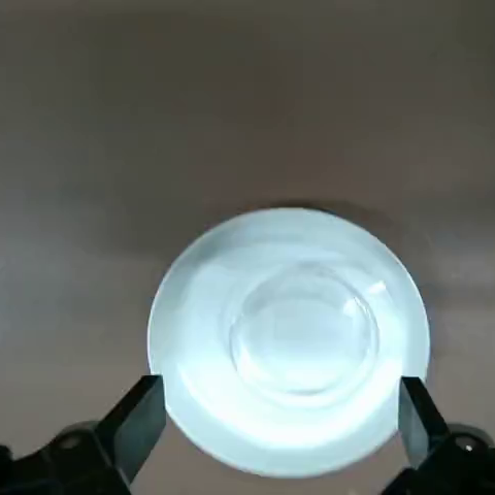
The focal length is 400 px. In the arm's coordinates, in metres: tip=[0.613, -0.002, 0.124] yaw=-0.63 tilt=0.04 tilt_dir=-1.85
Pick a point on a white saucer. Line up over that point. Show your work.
White saucer: at (288, 329)
Where the gripper would land: (293, 298)
Error right in the picture ~ -0.004 m
Error up in the picture ~ -0.022 m
Picture right, in the arm's axes = (cos(yaw), sin(yaw)) = (cos(-0.63), sin(-0.63)) = (0.808, -0.589)
Picture up, in the arm's axes = (-sin(yaw), cos(yaw)) = (0.589, 0.808)
Move = error right * picture right + error up * picture up = -0.004 * (0.808, -0.589) + (-0.022) * (0.589, 0.808) = (-0.016, -0.015) m
Goal = tip + move = (0.613, -0.002) + (-0.016, -0.015) = (0.597, -0.017) m
Length of the move = sqrt((-0.016)**2 + (-0.015)**2) = 0.022 m
Lined up before the move (within 0.02 m)? 0.022 >= 0.02, so no
